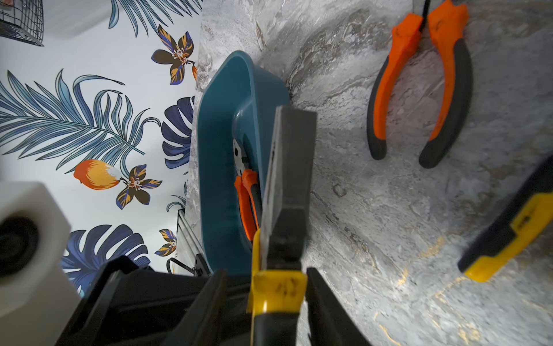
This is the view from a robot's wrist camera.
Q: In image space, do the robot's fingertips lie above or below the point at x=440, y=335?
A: Above.
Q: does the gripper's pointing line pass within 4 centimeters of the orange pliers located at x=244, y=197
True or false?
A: False.
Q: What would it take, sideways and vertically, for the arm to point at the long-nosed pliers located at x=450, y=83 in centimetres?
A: 10.5 centimeters to the right, 7.9 centimeters up.
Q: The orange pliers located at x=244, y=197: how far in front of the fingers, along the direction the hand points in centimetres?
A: 18.4 centimeters.
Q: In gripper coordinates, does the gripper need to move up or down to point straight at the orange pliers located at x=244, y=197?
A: Down.
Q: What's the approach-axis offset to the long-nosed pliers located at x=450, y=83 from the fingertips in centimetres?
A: 6.0 centimeters.
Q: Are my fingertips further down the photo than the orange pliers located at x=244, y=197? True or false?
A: True.
